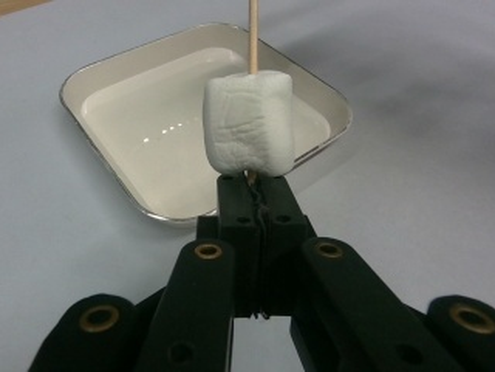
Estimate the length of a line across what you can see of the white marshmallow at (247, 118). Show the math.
Physical size ≈ 2.6 cm
Endpoints: (246, 75), (249, 170)
Apparent size = √((249 - 246)² + (170 - 75)²) = 95 px
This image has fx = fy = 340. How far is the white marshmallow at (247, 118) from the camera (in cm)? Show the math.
Depth = focal length × physical size / apparent size = 340 × 2.6 / 95 = 9.3 cm
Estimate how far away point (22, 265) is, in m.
0.17
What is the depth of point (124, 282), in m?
0.16
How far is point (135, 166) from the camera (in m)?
0.20
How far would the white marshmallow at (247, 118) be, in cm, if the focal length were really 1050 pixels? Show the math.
Depth = focal length × physical size / apparent size = 1050 × 2.6 / 95 = 28.7 cm
